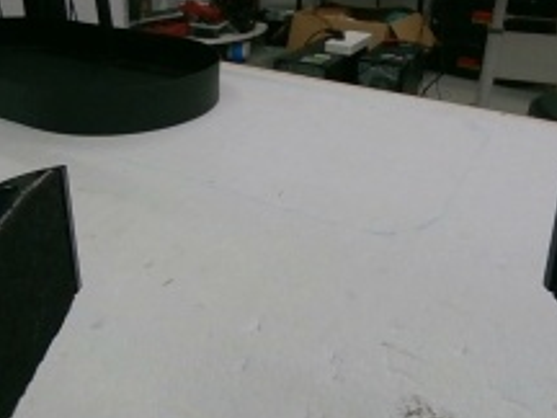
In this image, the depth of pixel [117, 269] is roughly 22.4 cm.
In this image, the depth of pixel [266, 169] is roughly 31.0 cm.
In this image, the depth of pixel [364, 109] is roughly 40.1 cm.
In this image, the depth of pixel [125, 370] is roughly 17.7 cm.
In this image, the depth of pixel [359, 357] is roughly 18.7 cm.
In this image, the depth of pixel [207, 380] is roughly 17.5 cm.
